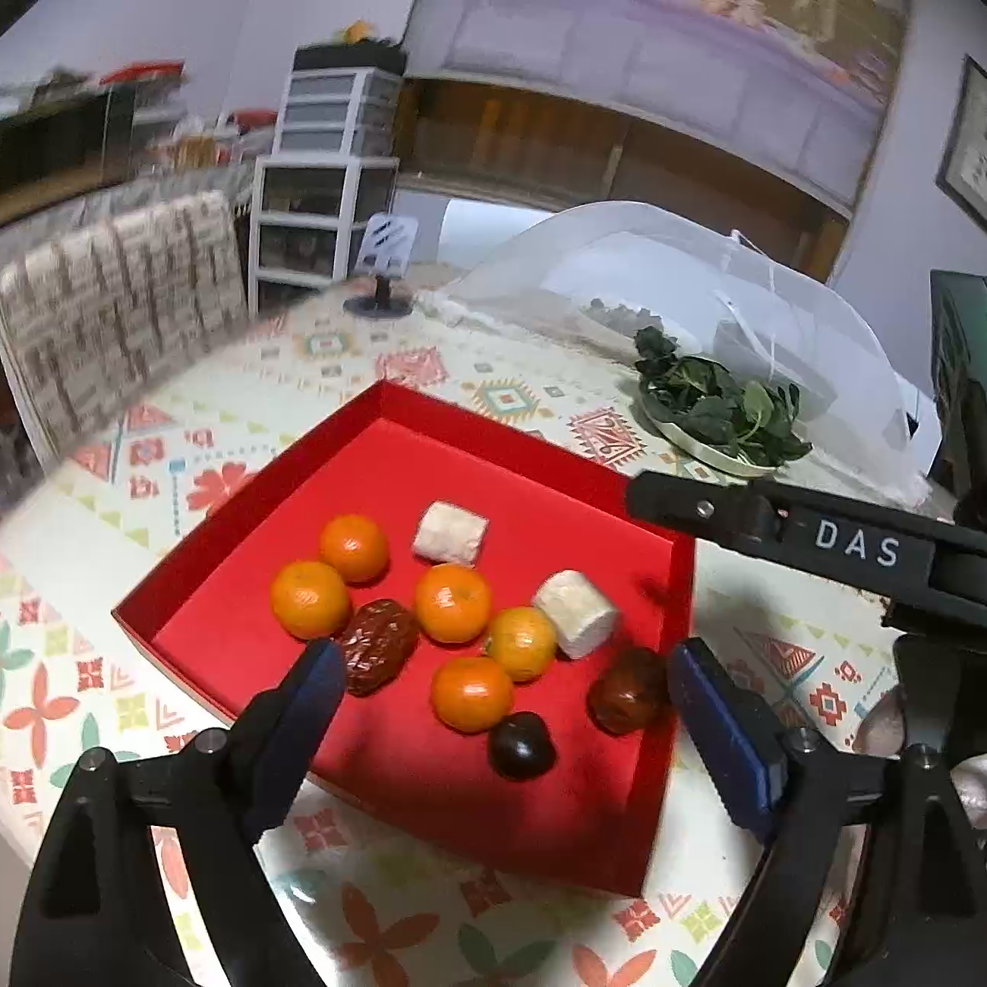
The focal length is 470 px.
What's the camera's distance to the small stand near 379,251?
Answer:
About 43.5 cm.
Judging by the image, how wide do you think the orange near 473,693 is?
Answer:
About 3.3 cm.
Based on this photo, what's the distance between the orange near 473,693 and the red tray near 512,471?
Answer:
About 17.6 cm.
